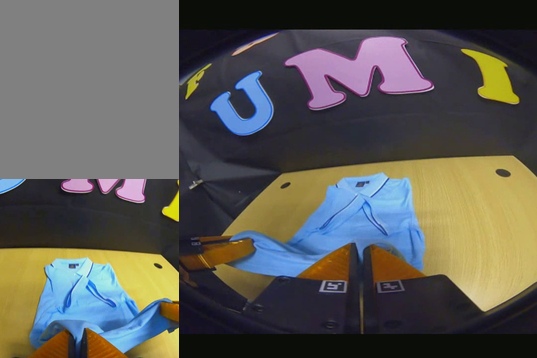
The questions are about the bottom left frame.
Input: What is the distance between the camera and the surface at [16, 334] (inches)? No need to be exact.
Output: 9 in
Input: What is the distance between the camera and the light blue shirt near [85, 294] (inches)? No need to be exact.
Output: 15 in
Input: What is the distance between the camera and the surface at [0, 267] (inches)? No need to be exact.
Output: 16 in
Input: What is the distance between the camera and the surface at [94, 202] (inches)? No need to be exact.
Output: 16 in
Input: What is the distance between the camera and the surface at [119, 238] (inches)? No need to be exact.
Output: 23 in
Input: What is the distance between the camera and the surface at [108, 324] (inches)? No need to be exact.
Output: 12 in
